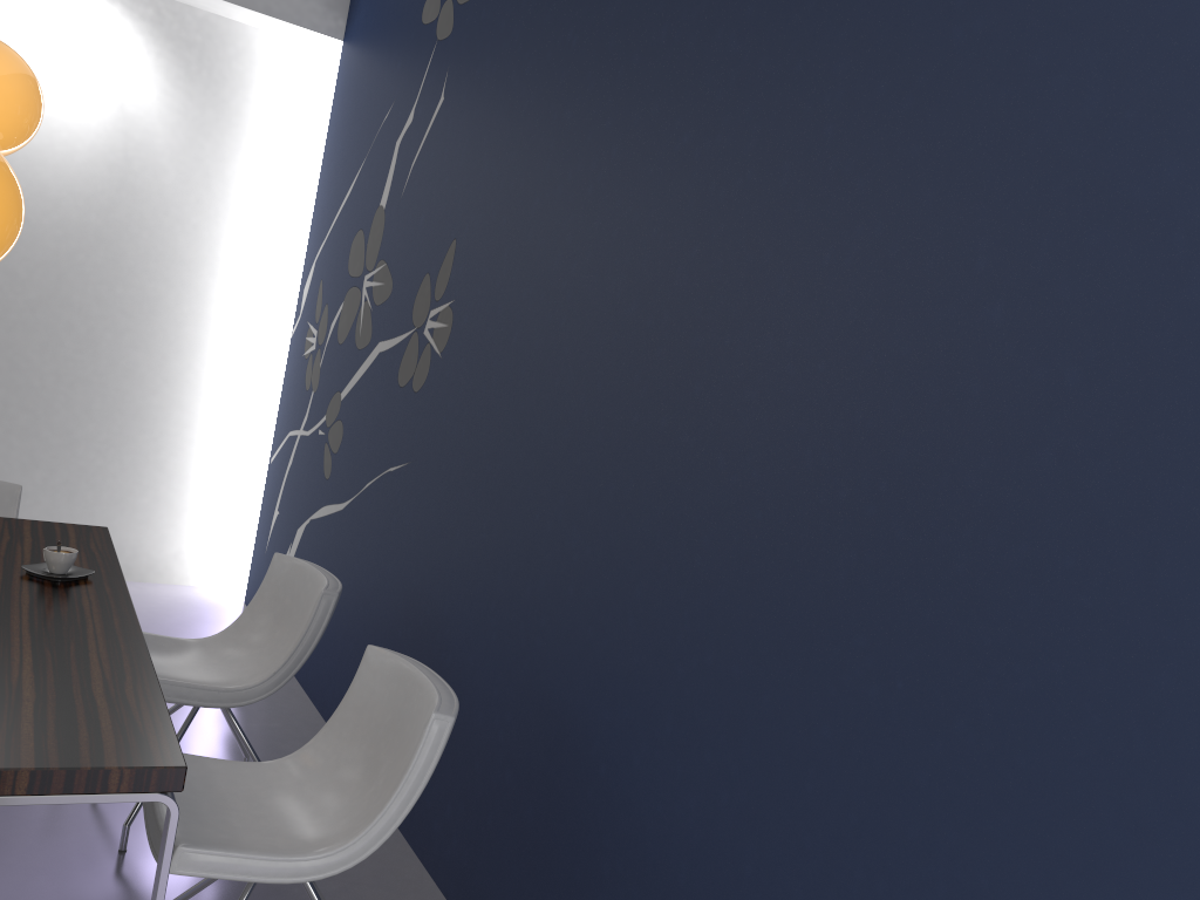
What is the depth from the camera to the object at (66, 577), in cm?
284.7
